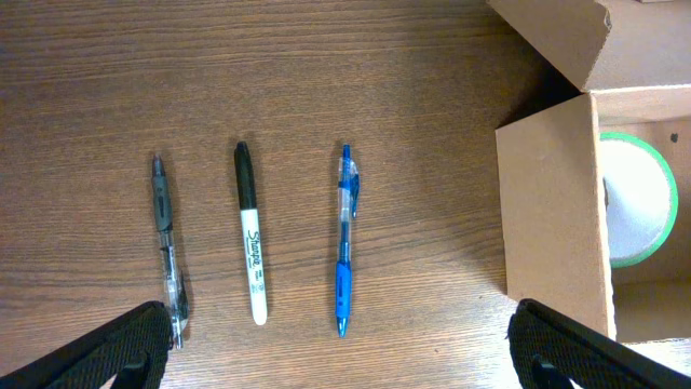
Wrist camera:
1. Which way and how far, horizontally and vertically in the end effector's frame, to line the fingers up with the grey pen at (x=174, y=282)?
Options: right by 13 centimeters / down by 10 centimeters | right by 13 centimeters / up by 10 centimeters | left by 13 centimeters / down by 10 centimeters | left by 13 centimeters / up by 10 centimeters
left by 13 centimeters / down by 10 centimeters
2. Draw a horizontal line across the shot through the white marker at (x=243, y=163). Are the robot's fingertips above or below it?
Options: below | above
below
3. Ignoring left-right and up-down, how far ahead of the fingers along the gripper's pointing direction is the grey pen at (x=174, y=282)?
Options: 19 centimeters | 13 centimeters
13 centimeters
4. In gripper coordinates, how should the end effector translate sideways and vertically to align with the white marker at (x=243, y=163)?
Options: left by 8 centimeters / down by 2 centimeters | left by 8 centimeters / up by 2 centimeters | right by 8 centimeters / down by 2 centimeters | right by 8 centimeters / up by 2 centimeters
left by 8 centimeters / down by 2 centimeters
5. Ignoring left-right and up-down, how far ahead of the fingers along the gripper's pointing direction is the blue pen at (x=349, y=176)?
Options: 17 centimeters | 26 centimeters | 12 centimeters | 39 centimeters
17 centimeters
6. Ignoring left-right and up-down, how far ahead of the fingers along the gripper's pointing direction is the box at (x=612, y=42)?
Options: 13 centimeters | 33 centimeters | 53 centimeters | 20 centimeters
13 centimeters
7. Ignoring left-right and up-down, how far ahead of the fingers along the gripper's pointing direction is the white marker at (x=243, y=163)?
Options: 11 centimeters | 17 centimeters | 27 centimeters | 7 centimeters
17 centimeters
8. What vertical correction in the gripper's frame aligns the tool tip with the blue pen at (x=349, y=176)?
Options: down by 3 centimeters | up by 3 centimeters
down by 3 centimeters
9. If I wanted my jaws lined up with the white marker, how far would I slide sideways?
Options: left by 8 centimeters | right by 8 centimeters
left by 8 centimeters
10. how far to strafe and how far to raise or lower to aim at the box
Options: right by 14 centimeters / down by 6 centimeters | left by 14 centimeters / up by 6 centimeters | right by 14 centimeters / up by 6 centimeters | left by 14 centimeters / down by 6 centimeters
right by 14 centimeters / up by 6 centimeters
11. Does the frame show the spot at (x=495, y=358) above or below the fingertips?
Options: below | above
below
